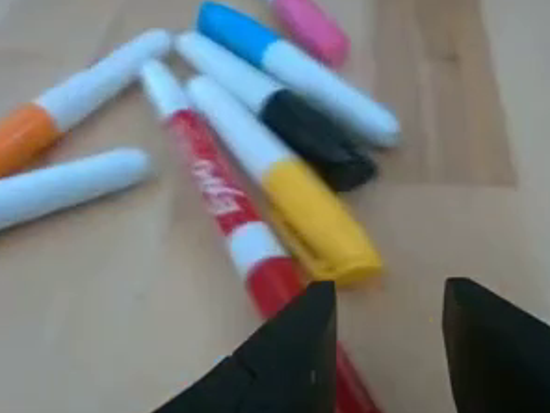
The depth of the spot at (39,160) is 175 mm.
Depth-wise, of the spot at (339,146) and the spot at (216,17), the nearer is the spot at (339,146).
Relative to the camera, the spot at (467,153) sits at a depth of 162 mm.
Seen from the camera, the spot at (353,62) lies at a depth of 195 mm.
